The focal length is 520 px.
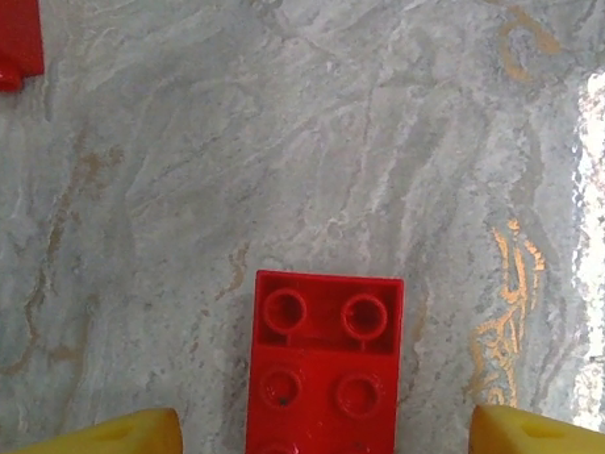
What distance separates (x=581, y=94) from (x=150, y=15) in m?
0.110

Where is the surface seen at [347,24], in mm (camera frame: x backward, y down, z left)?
(-130, -51, -11)

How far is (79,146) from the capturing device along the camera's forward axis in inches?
5.50

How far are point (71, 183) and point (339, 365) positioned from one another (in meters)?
0.087

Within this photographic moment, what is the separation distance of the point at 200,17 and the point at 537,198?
96mm

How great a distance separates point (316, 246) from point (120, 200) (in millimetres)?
53

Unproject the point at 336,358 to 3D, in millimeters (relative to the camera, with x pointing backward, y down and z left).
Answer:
(-106, 27, -7)

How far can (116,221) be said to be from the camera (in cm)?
13.7

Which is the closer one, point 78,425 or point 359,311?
point 359,311

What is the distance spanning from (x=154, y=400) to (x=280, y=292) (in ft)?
0.171

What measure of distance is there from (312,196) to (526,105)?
56 mm

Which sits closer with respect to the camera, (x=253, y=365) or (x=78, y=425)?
(x=253, y=365)

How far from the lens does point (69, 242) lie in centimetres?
13.9

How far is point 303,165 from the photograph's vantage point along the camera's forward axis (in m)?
0.130

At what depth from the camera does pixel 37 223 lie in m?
0.140

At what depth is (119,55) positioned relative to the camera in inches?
5.48

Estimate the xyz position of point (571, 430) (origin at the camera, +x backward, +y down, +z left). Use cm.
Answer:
(-7.5, 3.1, -4.1)

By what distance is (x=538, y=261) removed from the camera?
12.0cm

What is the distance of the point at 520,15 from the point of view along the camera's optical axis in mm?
124

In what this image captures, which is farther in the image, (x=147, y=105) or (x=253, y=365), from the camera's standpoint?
(x=147, y=105)

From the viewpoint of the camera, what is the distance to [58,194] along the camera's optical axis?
0.459ft
